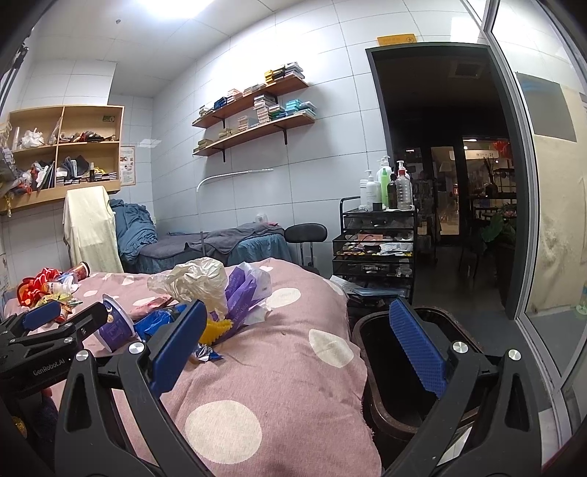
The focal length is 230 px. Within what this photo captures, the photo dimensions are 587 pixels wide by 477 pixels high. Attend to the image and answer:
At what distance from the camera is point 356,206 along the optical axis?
4.758 feet

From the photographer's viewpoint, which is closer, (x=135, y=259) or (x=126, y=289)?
(x=126, y=289)

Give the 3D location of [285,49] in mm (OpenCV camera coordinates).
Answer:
(-101, -1622, 1449)

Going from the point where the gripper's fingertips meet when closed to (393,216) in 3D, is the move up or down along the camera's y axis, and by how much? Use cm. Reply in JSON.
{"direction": "up", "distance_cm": 12.6}

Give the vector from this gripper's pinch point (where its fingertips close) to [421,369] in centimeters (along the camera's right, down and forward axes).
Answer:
(5.1, 1.9, -5.7)

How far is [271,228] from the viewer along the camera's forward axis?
5.054ft

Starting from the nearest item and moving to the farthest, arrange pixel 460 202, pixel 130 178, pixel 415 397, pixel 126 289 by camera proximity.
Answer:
pixel 415 397
pixel 126 289
pixel 130 178
pixel 460 202

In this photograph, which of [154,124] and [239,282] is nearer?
[239,282]

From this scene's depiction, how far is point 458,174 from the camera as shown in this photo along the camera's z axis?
3281 mm

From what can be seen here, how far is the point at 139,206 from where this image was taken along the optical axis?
2.357 meters

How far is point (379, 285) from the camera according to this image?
0.947 meters

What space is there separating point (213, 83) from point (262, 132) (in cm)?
108.7

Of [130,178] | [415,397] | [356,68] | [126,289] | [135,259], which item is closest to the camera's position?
[415,397]

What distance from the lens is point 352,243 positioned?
0.924 meters

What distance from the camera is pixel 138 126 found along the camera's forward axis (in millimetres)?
2475

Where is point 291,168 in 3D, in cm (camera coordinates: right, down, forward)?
(-4.9, -51.8, 164.6)

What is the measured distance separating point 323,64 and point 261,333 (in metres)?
1.806

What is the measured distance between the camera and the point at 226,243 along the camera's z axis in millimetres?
1195

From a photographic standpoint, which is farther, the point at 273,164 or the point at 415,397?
the point at 273,164

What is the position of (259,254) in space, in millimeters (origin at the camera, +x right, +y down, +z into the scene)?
(-223, 100, 1324)

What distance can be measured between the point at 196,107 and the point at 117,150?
3.324 ft

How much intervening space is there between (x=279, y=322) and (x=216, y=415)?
186 mm

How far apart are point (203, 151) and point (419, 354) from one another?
220.0cm

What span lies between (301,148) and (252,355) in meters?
1.550

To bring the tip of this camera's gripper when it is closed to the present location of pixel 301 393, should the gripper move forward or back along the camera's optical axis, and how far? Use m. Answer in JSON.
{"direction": "forward", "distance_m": 0.061}

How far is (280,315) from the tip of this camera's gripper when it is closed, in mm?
254

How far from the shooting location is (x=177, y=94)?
223.2 cm
